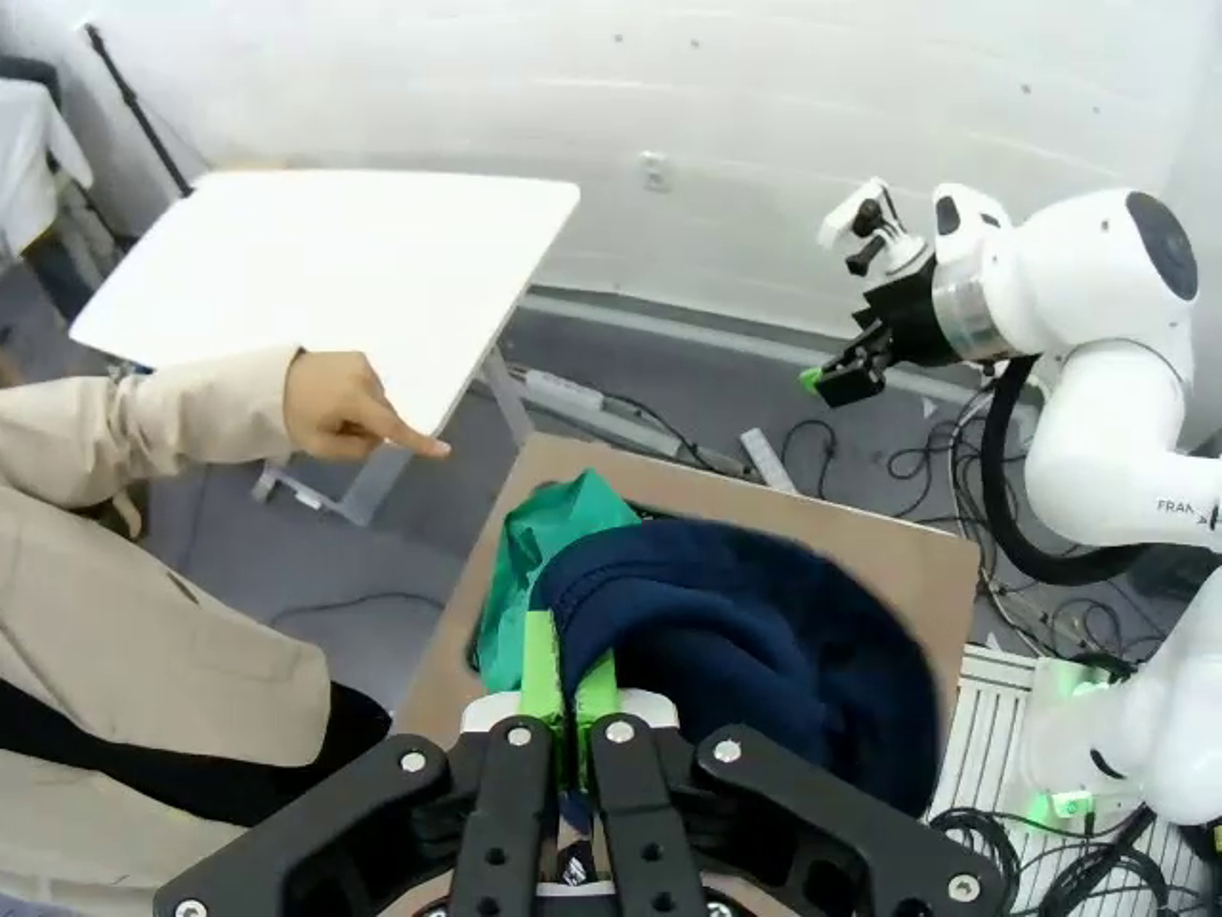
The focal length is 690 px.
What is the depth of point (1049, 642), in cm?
144.6
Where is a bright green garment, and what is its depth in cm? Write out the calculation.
Location: (562, 514)
Endpoints: (478, 648), (602, 479)
Size in the image = √((602 - 478)² + (648 - 479)²) = 210 px
Actual size ≈ 20.8 cm
Distance from the camera = focal length · actual size / size in the image = 690 · 20.8 / 210 = 68.3 cm
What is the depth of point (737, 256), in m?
1.84
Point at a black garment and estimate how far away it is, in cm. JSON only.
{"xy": [210, 788], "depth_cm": 66.2}
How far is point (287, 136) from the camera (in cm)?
202.9
